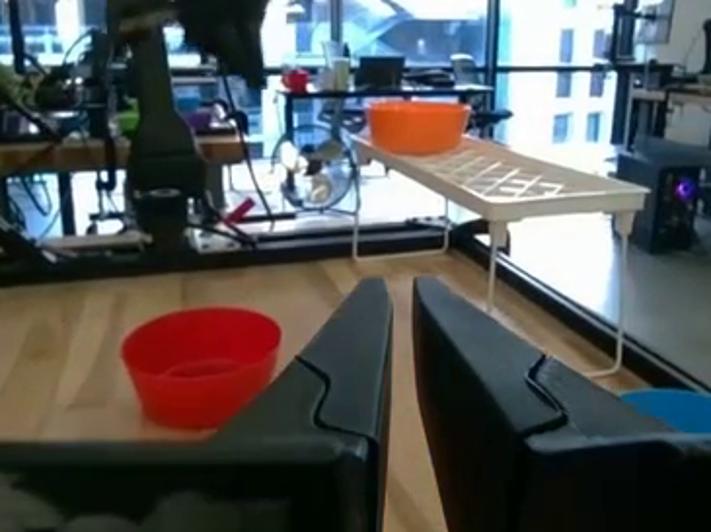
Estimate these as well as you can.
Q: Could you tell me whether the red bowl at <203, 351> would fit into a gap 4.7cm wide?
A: No
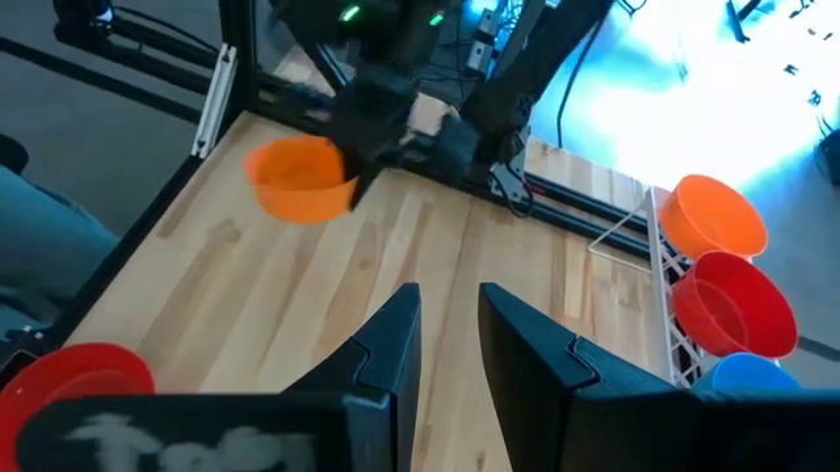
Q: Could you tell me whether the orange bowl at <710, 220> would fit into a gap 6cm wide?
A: No
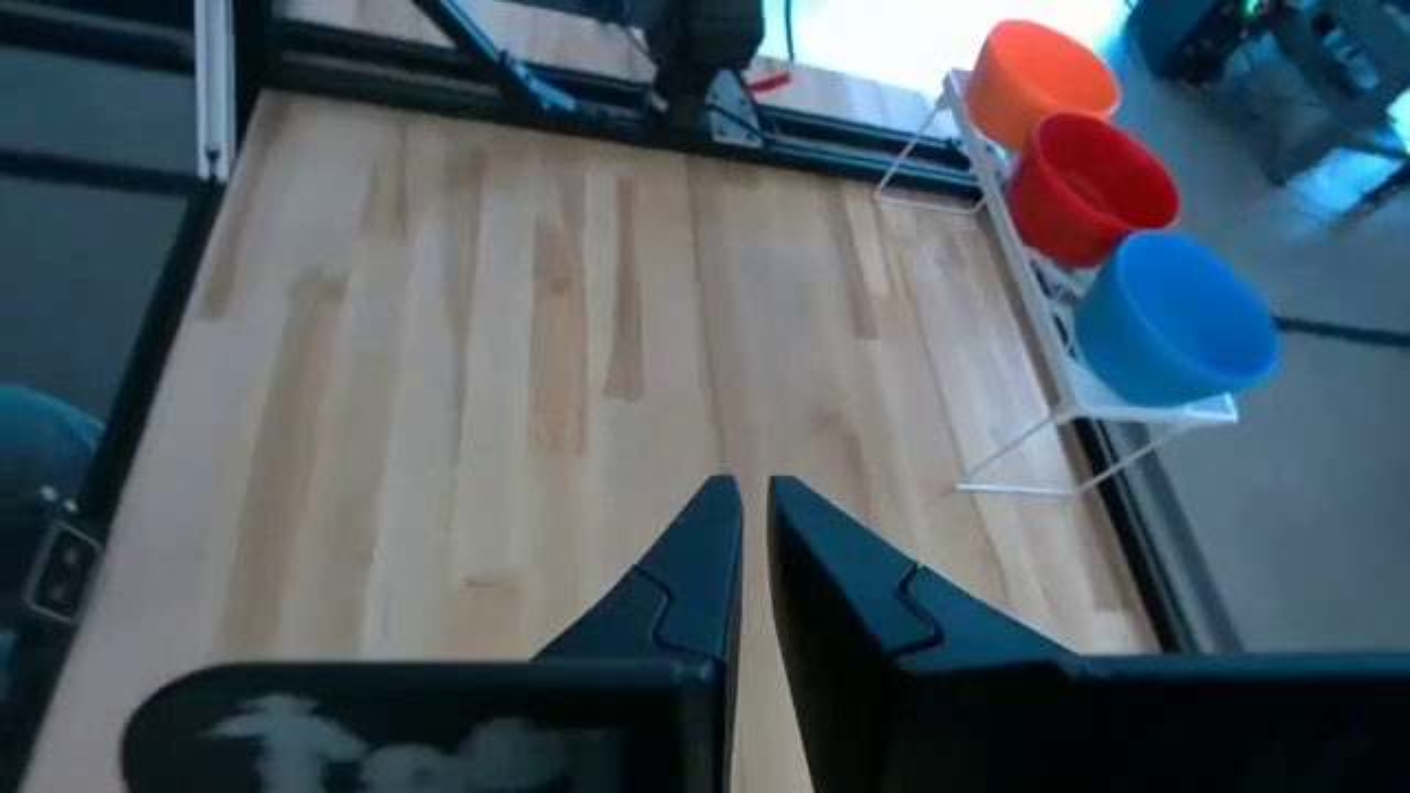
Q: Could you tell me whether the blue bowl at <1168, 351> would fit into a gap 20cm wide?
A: Yes
